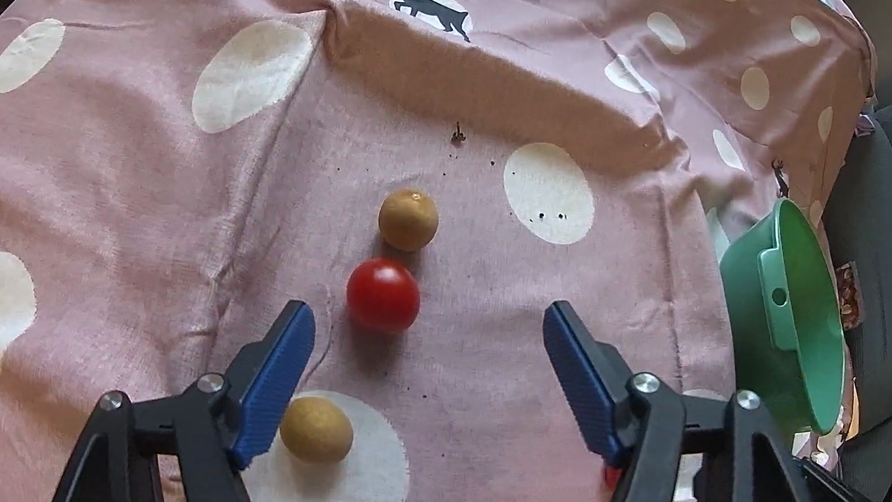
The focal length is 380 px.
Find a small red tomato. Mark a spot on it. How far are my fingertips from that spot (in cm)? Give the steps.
Where the fingertips would meet: pixel (434, 308), depth ≈ 13.1 cm
Small red tomato: pixel (383, 294), depth ≈ 13.9 cm
Forward = object depth - fingertip depth = 13.9 - 13.1 = 0.8 cm
Right of the fingertips ≈ -1.9 cm
Down from the fingertips ≈ -0.3 cm
Total distance = √(forward² + right² + down²) = √(0.8² + (-1.9)² + (-0.3)²) = 2.1 cm
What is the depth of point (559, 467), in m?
0.145
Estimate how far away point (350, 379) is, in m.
0.140
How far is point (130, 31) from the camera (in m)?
0.164
